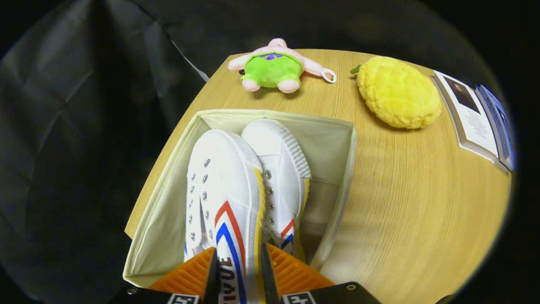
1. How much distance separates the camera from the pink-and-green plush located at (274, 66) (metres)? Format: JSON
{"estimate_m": 0.426}
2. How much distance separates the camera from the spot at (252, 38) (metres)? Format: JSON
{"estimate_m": 0.735}
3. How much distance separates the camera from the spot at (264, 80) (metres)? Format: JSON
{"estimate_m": 0.450}
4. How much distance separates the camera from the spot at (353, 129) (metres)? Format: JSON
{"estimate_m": 0.185}
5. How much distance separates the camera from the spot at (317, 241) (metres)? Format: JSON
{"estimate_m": 0.290}
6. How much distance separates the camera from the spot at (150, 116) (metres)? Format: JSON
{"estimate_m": 0.805}
